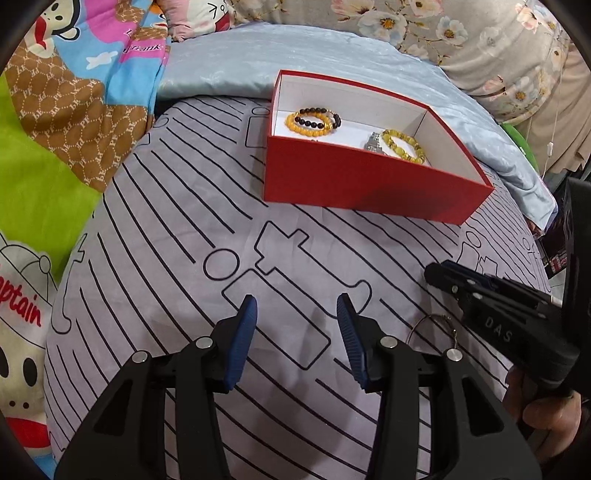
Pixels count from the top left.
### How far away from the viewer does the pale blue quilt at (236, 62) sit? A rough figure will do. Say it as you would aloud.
Twelve inches.

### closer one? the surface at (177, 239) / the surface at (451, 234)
The surface at (177, 239).

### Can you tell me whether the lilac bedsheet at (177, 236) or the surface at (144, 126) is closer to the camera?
The lilac bedsheet at (177, 236).

